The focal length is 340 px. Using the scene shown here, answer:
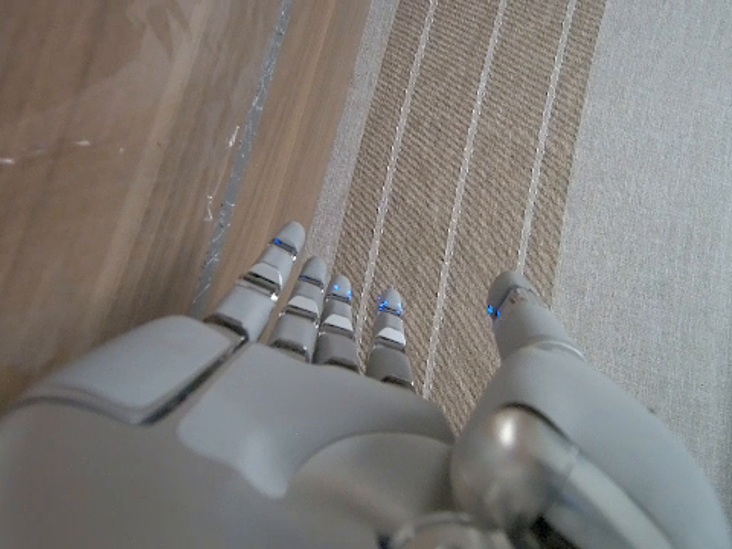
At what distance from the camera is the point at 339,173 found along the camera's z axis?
48.4 centimetres

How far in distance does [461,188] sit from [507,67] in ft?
0.63

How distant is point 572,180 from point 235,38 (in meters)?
0.49

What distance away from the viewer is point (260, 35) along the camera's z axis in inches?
8.40

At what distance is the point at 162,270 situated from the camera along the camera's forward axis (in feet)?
0.56

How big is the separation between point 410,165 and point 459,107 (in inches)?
4.40

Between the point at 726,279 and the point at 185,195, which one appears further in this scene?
the point at 726,279

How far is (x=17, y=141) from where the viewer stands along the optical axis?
92mm

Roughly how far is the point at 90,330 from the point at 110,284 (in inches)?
0.70

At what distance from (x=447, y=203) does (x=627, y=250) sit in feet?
0.88

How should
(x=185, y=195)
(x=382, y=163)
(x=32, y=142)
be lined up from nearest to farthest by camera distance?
1. (x=32, y=142)
2. (x=185, y=195)
3. (x=382, y=163)

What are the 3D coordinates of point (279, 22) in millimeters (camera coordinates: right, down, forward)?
(-60, -161, 237)

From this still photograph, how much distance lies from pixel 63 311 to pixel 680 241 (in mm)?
685

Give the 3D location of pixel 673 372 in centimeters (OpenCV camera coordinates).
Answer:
(43.1, 12.8, 47.2)

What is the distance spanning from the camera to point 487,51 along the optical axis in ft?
1.70

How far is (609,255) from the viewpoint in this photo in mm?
487

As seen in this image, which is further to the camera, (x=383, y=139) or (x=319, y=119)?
(x=383, y=139)

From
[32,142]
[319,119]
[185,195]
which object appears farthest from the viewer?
[319,119]

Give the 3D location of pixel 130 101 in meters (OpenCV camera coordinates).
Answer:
(-0.087, -0.059, 0.126)

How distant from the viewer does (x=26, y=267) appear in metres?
0.10

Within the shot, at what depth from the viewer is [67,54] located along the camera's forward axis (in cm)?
10.0

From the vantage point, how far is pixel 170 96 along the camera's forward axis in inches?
5.75

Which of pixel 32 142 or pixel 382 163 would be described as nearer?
pixel 32 142
